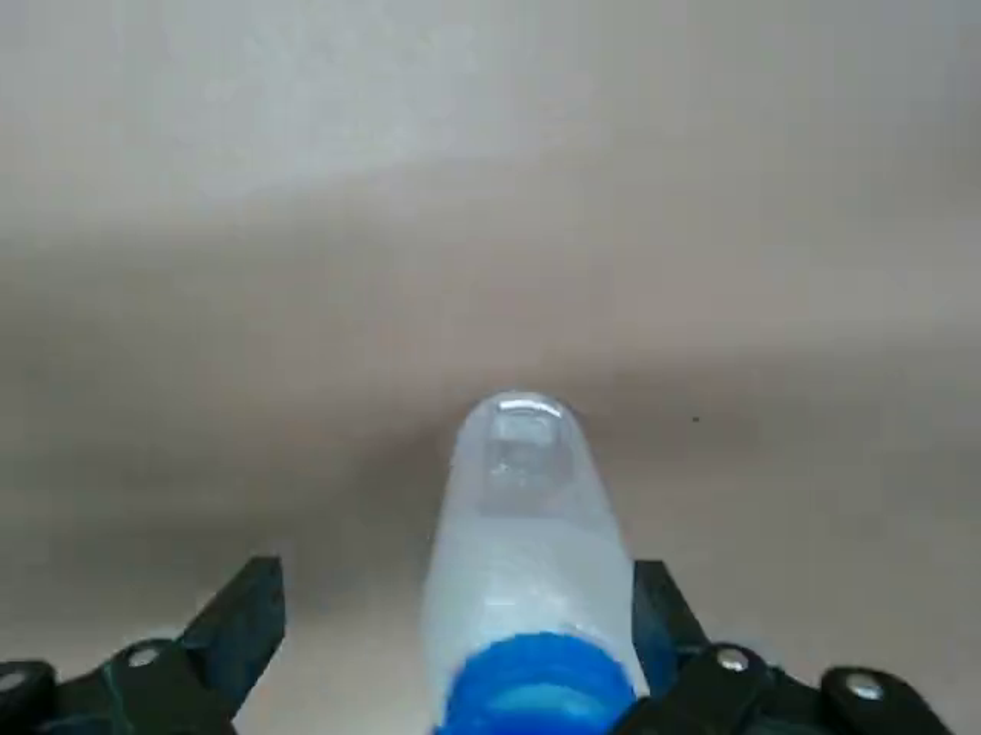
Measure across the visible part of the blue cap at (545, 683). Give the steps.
True size ~ 5.9 cm
Edges: (454, 683), (629, 683)
Apparent size = 629 - 454 = 175 px
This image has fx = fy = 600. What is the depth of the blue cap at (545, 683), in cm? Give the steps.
Depth = focal length * true size / apparent size = 600 * 5.9 / 175 = 20.2 cm
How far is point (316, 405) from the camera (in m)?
0.426
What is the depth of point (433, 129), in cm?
36.9
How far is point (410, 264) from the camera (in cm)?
39.3
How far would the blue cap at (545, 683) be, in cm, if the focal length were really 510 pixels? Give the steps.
Depth = focal length * true size / apparent size = 510 * 5.9 / 175 = 17.2 cm
